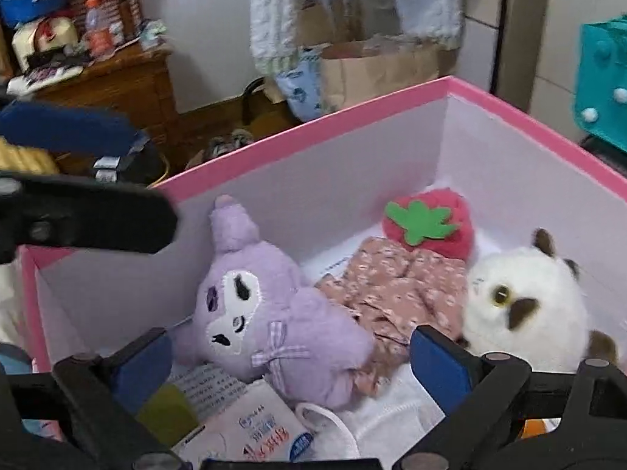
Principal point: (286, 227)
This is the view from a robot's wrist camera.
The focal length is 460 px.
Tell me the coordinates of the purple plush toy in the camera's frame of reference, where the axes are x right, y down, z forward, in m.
-0.009, 0.042, 0.227

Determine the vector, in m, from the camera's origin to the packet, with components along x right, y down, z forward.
-0.020, 0.094, 0.200

